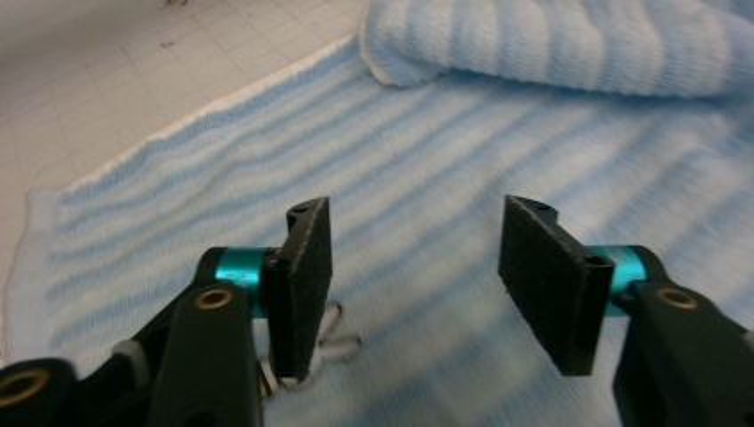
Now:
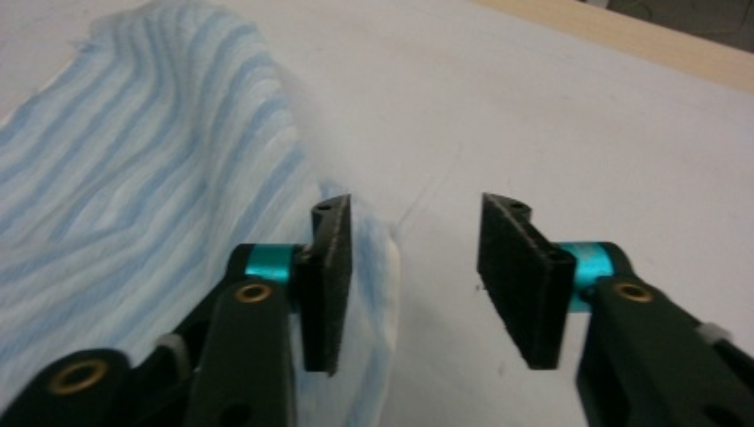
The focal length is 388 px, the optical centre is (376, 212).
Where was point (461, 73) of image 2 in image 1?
out of view
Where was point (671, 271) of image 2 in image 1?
out of view
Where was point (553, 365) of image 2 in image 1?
on the gripper
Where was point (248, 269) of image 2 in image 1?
on the gripper
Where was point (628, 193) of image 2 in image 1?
out of view
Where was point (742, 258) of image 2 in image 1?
out of view
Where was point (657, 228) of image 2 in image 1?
out of view
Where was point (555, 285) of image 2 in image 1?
on the gripper
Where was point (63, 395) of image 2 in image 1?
on the gripper
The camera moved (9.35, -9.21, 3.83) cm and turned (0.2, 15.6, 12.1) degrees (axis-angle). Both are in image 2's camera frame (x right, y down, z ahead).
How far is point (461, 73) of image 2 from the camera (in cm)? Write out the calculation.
Same point in image 1: out of view, so can't triangulate
Depth by eye ≈ 20.5 cm
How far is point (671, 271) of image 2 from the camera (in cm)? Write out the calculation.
Same point in image 1: out of view, so can't triangulate
Depth by eye ≈ 14.4 cm
